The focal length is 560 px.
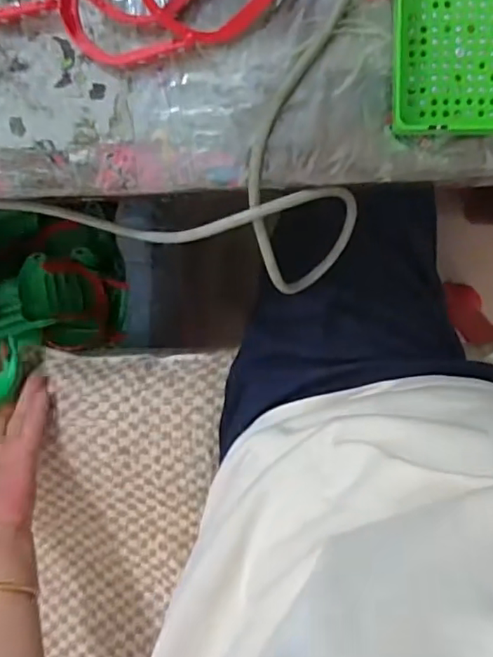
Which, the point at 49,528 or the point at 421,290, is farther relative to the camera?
the point at 49,528

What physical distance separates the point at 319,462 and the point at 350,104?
0.749 feet

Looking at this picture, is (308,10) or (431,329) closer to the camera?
(308,10)

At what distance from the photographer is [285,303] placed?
470 millimetres

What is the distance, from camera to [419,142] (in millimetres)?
327

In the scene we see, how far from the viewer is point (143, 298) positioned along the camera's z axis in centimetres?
63.9

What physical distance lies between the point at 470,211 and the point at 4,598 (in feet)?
2.634

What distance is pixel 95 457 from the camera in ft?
1.790

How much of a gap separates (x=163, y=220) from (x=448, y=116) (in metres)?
0.380

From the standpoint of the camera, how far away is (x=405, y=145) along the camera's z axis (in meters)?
0.328

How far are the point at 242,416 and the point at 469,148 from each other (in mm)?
290

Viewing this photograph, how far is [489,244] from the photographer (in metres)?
0.998

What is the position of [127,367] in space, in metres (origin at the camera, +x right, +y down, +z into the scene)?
(-0.111, 0.034, 0.564)

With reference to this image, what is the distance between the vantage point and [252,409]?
0.494 metres

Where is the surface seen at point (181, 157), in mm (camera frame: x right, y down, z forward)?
(-39, -106, 345)

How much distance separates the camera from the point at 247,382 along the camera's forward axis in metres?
0.494

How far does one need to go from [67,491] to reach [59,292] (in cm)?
27.1

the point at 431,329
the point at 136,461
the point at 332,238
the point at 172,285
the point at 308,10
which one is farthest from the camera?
the point at 172,285

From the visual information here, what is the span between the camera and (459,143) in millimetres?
324

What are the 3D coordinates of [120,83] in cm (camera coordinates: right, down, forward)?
(-7.6, -15.0, 34.0)

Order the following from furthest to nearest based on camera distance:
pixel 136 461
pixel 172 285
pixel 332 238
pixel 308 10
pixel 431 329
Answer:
pixel 172 285 > pixel 136 461 > pixel 431 329 > pixel 332 238 > pixel 308 10

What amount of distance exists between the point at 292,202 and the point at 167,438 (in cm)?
27.6

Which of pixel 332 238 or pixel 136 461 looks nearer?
pixel 332 238
